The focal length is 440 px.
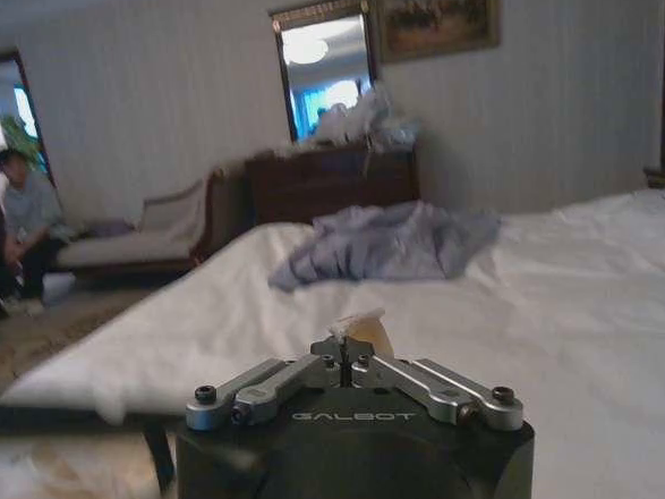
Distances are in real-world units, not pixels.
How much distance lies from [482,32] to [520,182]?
1061 millimetres

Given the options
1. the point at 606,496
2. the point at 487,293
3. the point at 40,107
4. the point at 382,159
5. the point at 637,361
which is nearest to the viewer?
the point at 606,496

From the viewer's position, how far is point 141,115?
3.653 metres

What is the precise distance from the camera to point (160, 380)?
60.8cm

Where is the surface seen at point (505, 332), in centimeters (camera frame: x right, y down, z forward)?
(24.3, 11.7, 63.0)

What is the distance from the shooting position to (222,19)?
332.2 cm

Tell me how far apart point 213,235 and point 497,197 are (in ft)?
6.737

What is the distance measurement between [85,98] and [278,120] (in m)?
1.760

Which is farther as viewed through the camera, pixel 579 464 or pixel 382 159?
pixel 382 159

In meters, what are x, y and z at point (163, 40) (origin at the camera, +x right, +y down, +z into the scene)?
(-1.344, -1.667, 3.449)

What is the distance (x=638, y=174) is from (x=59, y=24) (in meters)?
4.598

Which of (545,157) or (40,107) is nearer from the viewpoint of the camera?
(545,157)

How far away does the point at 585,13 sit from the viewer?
9.424ft

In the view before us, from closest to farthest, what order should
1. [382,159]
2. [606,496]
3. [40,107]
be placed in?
[606,496], [382,159], [40,107]

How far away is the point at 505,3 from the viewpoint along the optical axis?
9.660 feet

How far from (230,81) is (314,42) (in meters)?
0.730

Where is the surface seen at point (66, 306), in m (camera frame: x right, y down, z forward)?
(-1.982, 0.427, 3.209)

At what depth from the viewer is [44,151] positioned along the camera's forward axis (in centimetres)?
393.4

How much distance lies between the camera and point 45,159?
3.952 meters

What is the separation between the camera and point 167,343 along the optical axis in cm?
72.3

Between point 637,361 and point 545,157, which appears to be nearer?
point 637,361

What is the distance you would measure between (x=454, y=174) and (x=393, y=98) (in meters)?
0.713

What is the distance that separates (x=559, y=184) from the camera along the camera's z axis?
3.155 m
